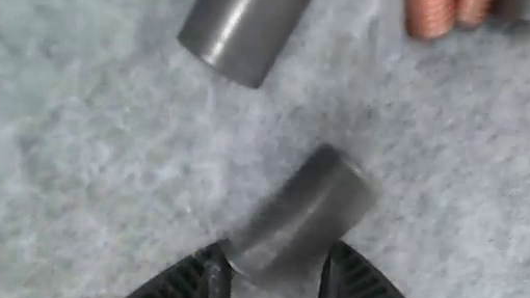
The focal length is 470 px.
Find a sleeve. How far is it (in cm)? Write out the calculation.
Position in the image: (308, 206)
Endpoints: (245, 277), (358, 167)
Span in pixels = √((358 − 245)² + (277 − 167)²) = 158 px
Actual span ≈ 3.5 cm
Distance = focal length × actual span ÷ span in pixels = 470 × 3.5 ÷ 158 = 10.4 cm
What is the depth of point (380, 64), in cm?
10.8
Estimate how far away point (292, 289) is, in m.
0.131
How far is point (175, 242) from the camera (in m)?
0.115
